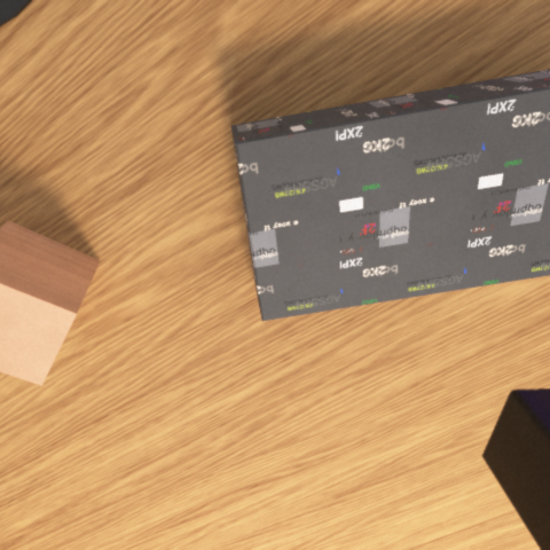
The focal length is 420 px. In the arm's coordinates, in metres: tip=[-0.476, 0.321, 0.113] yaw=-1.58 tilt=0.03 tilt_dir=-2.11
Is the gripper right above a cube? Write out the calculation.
Cube: at (16, 303)
Where the gripper would land: (213, 195)
Gap right in the picture ≈ -0.081 m
Gap up in the picture ≈ -0.027 m
Picture right, in the arm's axes = (cos(yaw), sin(yaw)) = (cos(-1.58), sin(-1.58)) = (-0.009, -1.000)
Picture up, in the arm's axes = (-sin(yaw), cos(yaw)) = (1.000, -0.009)
Move = gap right × picture right + gap up × picture up = -0.081 × (-0.009, -1.000) + (-0.027) × (1.000, -0.009) = (-0.026, 0.081) m
New position = tip + move = (-0.476, 0.321) + (-0.026, 0.081) = (-0.502, 0.402) m
Length of the move = √((-0.026)² + 0.081²) = 0.085 m
Lined up (within 0.02 m)? 0.085 ≥ 0.02, so no
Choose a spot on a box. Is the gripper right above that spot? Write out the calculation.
Box: at (421, 189)
Where the gripper would land: (213, 195)
Gap right in the picture ≈ 0.084 m
Gap up in the picture ≈ 0.012 m
Picture right, in the arm's axes = (cos(yaw), sin(yaw)) = (cos(-1.58), sin(-1.58)) = (-0.009, -1.000)
Picture up, in the arm's axes = (-sin(yaw), cos(yaw)) = (1.000, -0.009)
Move = gap right × picture right + gap up × picture up = 0.084 × (-0.009, -1.000) + 0.012 × (1.000, -0.009) = (0.011, -0.084) m
New position = tip + move = (-0.476, 0.321) + (0.011, -0.084) = (-0.465, 0.237) m
Length of the move = √(0.011² + (-0.084)²) = 0.085 m
Lined up (within 0.02 m)? 0.085 ≥ 0.02, so no
